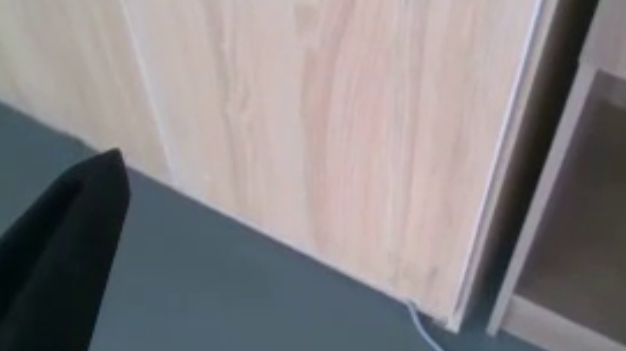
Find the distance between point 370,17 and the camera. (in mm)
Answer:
687 mm
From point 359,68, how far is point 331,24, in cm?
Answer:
5.3 cm
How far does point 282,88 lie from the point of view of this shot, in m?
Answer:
0.822 m
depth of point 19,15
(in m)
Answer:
0.985 m
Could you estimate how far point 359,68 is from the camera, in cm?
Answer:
74.2 cm
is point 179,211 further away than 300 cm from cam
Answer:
No
